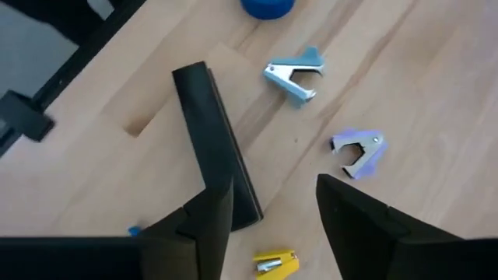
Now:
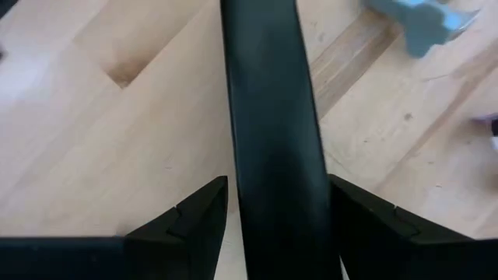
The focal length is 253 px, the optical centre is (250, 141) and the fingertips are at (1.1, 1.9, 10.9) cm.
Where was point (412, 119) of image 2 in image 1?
[298, 141]
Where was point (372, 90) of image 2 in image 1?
[277, 127]
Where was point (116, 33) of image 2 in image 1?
[127, 104]
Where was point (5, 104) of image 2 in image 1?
[60, 150]
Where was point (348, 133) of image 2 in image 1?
[266, 152]
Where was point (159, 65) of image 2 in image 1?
[156, 123]
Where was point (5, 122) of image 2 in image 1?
[61, 163]
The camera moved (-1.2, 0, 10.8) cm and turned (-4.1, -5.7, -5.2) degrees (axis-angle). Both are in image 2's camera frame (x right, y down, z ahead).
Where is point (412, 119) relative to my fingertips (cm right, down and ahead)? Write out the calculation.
Match in image 1: (298, 141)
Lens distortion: small
With the camera's turn undone = (298, 141) rotated by (4.1, 5.7, 5.2) degrees = (325, 128)
Parallax in x = 325 - 412 = -87 px
Pixels from centre = 325 - 250 = 75 px
Depth = (focal length * move right - pixels from centre * move ahead) / parallax = (253 * (-1.2) - 75 * 10.8) / (-87) = (-303.6 - 810) / (-87) = -1113.6 / (-87) = 12.8 cm
Right of the camera = (x - centre x) * depth / focal length = (412 - 250) * 12.8 / 253 = 8.2 cm
Down from the camera = (y - centre y) * depth / focal length = (119 - 141) * 12.8 / 253 = -1.1 cm
From the fingertips = (right, down, depth) - fingertips = (8.2, -1.1, 12.8) - (1.1, 1.9, 10.9) = (7.1, -3.0, 1.9) cm
Between the fingers? no
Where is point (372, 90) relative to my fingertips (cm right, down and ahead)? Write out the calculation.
Match in image 1: (277, 127)
Lens distortion: small
With the camera's turn undone = (277, 127) rotated by (4.1, 5.7, 5.2) degrees = (305, 112)
Parallax in x = 305 - 372 = -67 px
Pixels from centre = 305 - 250 = 55 px
Depth = (focal length * move right - pixels from centre * move ahead) / parallax = (253 * (-1.2) - 55 * 10.8) / (-67) = (-303.6 - 594) / (-67) = -897.6 / (-67) = 13.4 cm
Right of the camera = (x - centre x) * depth / focal length = (372 - 250) * 13.4 / 253 = 6.5 cm
Down from the camera = (y - centre y) * depth / focal length = (90 - 141) * 13.4 / 253 = -2.7 cm
From the fingertips = (right, down, depth) - fingertips = (6.5, -2.7, 13.4) - (1.1, 1.9, 10.9) = (5.4, -4.6, 2.5) cm
Between the fingers? no
